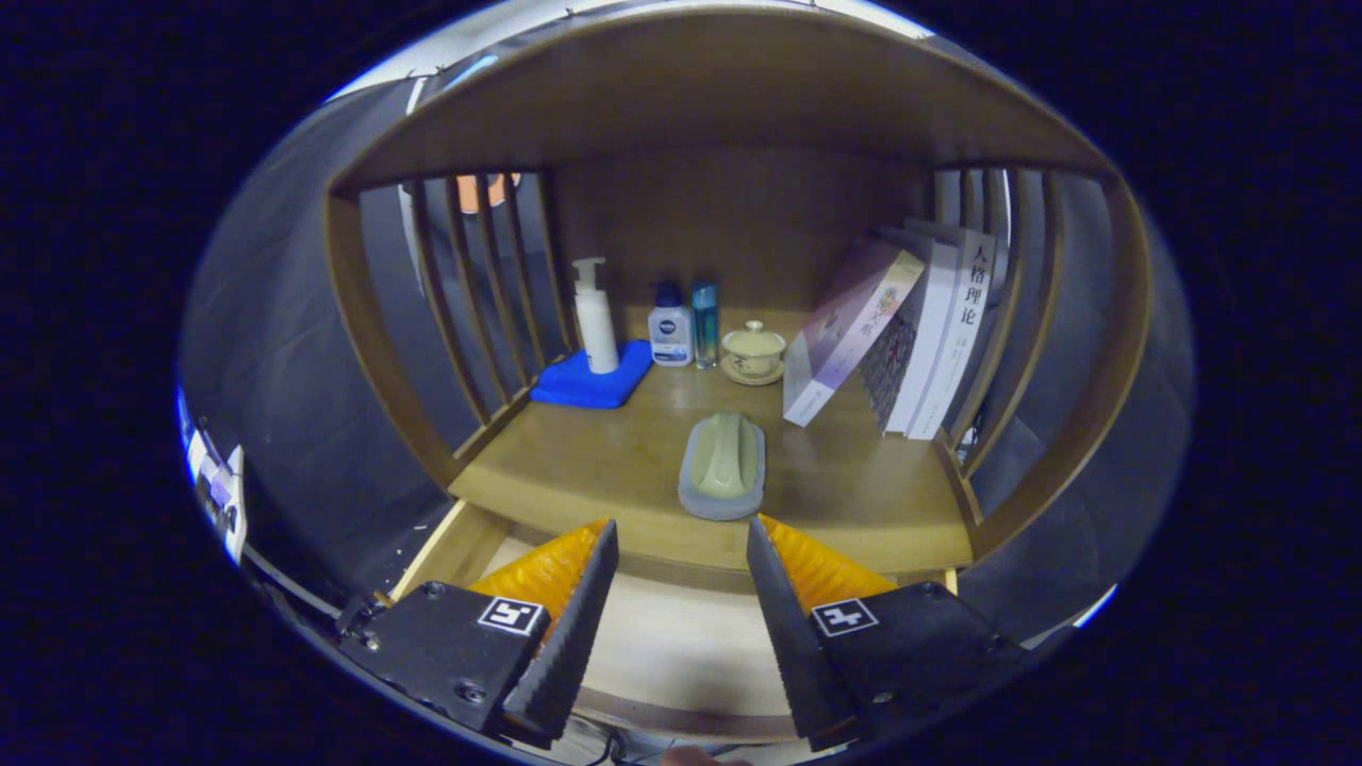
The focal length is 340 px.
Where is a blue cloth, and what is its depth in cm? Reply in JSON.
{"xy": [569, 386], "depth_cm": 42.0}
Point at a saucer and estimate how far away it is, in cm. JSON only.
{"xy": [735, 376], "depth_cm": 43.6}
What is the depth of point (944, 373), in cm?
26.9
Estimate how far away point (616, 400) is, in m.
0.407
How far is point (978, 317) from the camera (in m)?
0.221
